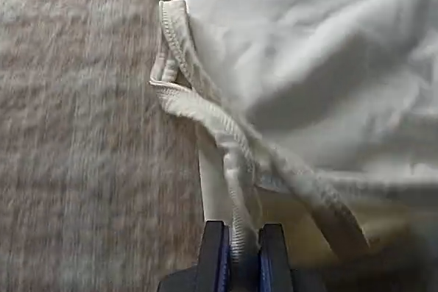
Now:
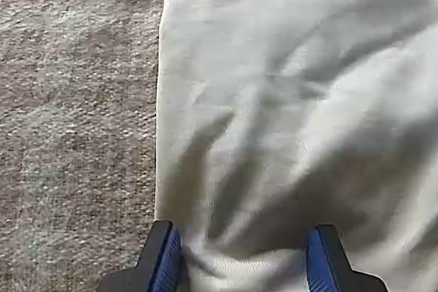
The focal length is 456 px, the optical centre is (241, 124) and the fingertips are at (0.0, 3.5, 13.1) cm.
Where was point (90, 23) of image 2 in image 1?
[123, 11]
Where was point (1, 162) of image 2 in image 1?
[58, 107]
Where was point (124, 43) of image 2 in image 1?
[150, 24]
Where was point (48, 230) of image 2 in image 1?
[97, 153]
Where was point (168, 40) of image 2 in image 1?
[189, 13]
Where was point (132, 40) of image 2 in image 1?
[156, 22]
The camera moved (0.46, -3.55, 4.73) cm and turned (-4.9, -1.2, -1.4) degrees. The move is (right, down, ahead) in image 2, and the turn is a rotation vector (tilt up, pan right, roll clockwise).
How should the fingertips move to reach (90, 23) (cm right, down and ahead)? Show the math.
Same point in image 1: (123, 11)
Lens distortion: large, but it has little effect on this depth
Corrected for the turn = (123, 11) rotated by (4.9, 1.2, 1.4) degrees = (134, -34)
Disparity in y = -34 - 23 = -57 px
Pixels from centre = -34 - 124 = -158 px
Depth = (focal length · move down - pixels from centre · move ahead) / disparity = (456 · (-3.55) - (-158) · 4.73) / (-57) = (-1618.8 - (-747.34)) / (-57) = -871.46 / (-57) = 15.3 cm
Right of the camera ≈ -5.4 cm
Down from the camera ≈ -3.6 cm
From the fingertips = (right, down, depth) - fingertips = (-5.4, -3.6, 15.3) - (0.0, 3.5, 13.1) = (-5.4, -7.1, 2.2) cm
Would closing now pinch that exact spot? no
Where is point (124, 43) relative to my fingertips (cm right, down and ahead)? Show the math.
Same point in image 1: (150, 24)
Lens distortion: small
Corrected for the turn = (150, 24) rotated by (4.9, 1.2, 1.4) degrees = (161, -19)
Disparity in y = -19 - 43 = -62 px
Pixels from centre = -19 - 124 = -143 px
Depth = (focal length · move down - pixels from centre · move ahead) / disparity = (456 · (-3.55) - (-143) · 4.73) / (-62) = (-1618.8 - (-676.39)) / (-62) = -942.41 / (-62) = 15.2 cm
Right of the camera = (x - centre x) · depth / focal length = (124 - 241) · 15.2 / 456 = -3.9 cm
Down from the camera = (y - centre y) · depth / focal length = (43 - 124) · 15.2 / 456 = -2.7 cm
From the fingertips = (right, down, depth) - fingertips = (-3.9, -2.7, 15.2) - (0.0, 3.5, 13.1) = (-3.9, -6.2, 2.1) cm
Would closing now pinch that exact spot? no
